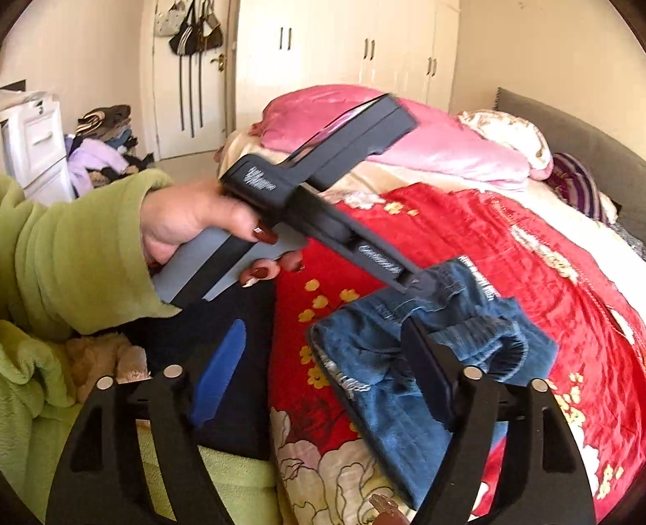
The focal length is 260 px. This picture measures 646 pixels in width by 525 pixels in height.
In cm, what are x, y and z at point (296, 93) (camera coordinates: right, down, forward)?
(-10.2, -65.4, 83.7)

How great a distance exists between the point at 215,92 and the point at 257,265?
2758mm

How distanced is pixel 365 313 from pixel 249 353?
0.13 meters

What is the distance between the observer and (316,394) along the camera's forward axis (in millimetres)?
213

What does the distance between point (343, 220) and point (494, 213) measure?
55.8cm

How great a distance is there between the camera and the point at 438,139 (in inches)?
28.07

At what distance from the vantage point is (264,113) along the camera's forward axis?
915 millimetres

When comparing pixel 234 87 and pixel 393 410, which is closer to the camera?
pixel 393 410

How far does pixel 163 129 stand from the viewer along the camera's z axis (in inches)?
80.61

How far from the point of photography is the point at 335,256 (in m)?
0.34

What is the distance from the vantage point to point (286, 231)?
0.14m

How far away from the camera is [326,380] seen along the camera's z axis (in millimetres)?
220

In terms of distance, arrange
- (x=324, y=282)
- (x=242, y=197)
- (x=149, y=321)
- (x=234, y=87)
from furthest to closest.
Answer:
1. (x=234, y=87)
2. (x=324, y=282)
3. (x=149, y=321)
4. (x=242, y=197)

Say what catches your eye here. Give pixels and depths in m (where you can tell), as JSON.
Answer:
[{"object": "jeans", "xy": [404, 387], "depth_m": 0.182}, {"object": "green sleeve", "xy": [72, 249]}]

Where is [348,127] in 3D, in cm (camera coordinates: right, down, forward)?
(1.4, -7.5, 12.8)

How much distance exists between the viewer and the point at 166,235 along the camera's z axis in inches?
5.42

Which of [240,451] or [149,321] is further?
[149,321]

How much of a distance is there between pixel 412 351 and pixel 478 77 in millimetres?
3084
